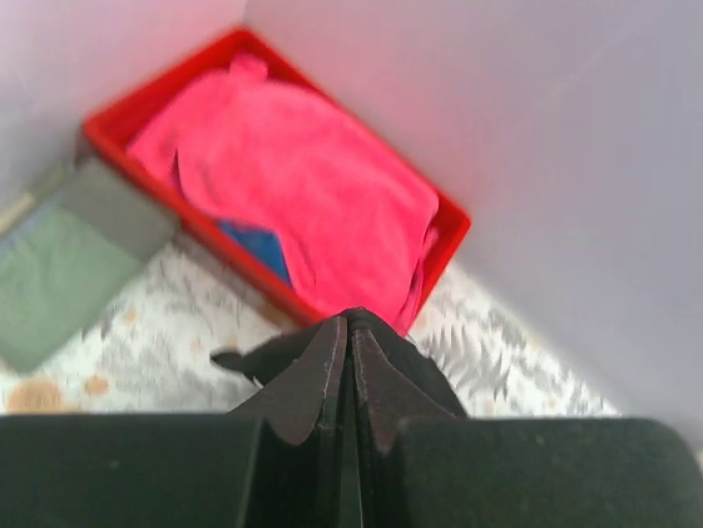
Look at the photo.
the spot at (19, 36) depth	38.7 cm.
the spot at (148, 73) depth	58.3 cm.
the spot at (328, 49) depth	65.7 cm.
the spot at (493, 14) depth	52.7 cm.
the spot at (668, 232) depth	58.4 cm.
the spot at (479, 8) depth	52.9 cm.
